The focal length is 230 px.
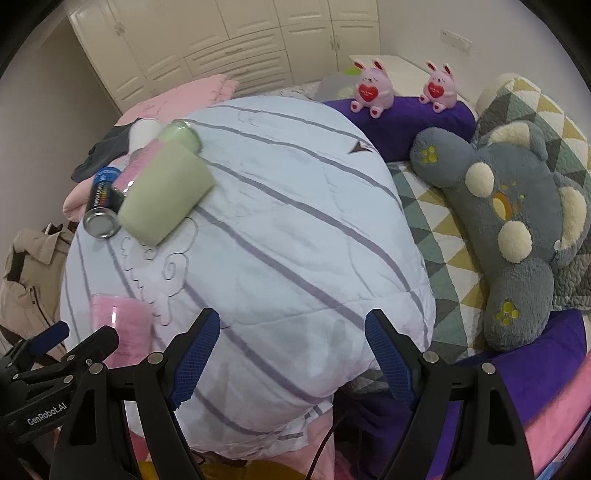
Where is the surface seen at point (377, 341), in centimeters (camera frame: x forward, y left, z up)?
(9.7, -4.1, -4.2)

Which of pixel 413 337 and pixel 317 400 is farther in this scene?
pixel 413 337

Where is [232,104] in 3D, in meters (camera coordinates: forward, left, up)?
(0.363, 0.114, 0.287)

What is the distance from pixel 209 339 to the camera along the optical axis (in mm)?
101

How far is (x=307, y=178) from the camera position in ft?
0.750

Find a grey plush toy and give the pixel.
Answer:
(509, 237)

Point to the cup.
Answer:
[118, 329]

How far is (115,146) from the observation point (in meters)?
0.724

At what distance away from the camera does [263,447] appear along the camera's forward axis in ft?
0.590

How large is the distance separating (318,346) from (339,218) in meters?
0.110

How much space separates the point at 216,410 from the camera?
0.141m

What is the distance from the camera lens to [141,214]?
18.9 cm

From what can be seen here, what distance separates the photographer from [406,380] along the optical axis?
6.5 cm

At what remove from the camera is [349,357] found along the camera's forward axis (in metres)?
0.154

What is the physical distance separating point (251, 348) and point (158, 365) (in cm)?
10.1

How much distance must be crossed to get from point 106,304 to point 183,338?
11.5cm

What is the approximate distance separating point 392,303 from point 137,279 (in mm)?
261

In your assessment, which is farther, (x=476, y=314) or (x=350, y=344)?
(x=476, y=314)

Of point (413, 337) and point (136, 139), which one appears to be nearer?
point (413, 337)
